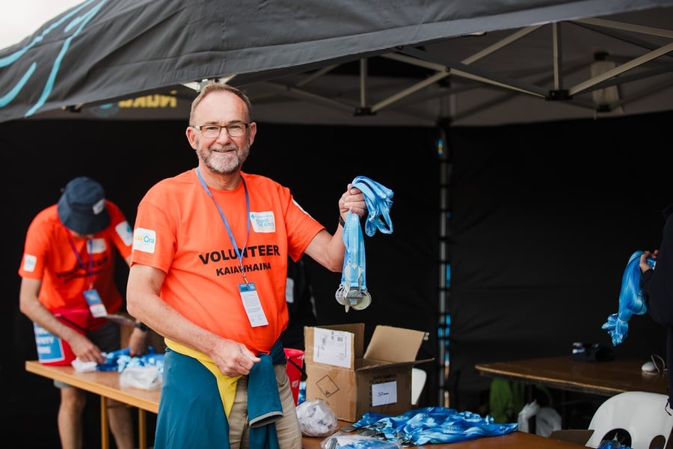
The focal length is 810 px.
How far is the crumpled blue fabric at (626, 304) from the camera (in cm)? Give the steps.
Edge pixels: (643, 252), (610, 336)
Real span ~ 29.4 cm
Span in pixels = sqrt((643 - 610)**2 + (336 - 252)**2) = 90 px
Depth = focal length * real span / span in pixels = 810 * 29.4 / 90 = 264.6 cm
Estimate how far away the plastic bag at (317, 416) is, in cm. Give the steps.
Edge pixels: (298, 419), (337, 420)
Real span ~ 12.6 cm
Span in pixels = sqrt((337 - 298)**2 + (420 - 419)**2) = 39 px
Depth = focal length * real span / span in pixels = 810 * 12.6 / 39 = 261.7 cm
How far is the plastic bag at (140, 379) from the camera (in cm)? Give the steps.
Edge pixels: (119, 377), (162, 377)
Real span ~ 18.1 cm
Span in pixels = 162 - 119 = 43 px
Depth = focal length * real span / span in pixels = 810 * 18.1 / 43 = 341.0 cm
